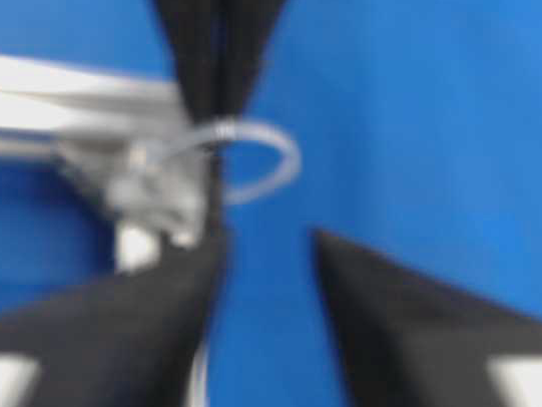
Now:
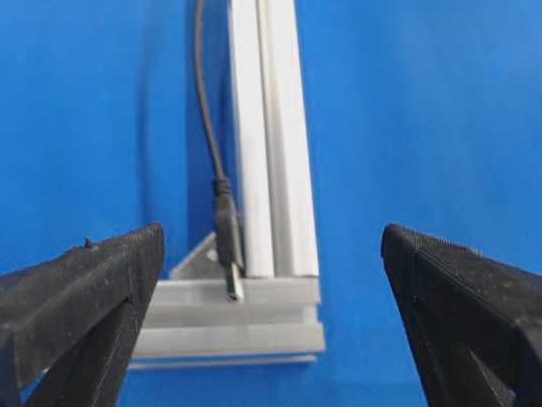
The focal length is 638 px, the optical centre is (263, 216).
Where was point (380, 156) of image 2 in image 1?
out of view
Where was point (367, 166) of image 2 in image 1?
out of view
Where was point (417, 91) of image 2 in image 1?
out of view
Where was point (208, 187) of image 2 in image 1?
out of view
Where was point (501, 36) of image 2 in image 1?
out of view
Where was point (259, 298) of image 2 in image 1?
out of view
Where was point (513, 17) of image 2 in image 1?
out of view
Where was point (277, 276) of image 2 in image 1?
out of view
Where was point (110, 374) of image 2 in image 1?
on the gripper
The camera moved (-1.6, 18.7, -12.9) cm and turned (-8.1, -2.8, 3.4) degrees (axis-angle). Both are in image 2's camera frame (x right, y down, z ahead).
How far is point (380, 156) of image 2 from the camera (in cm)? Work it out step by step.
Same point in image 1: out of view, so can't triangulate
Depth by eye ≈ 31.5 cm
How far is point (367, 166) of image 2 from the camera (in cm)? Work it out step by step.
Same point in image 1: out of view, so can't triangulate
Depth by eye ≈ 31.2 cm
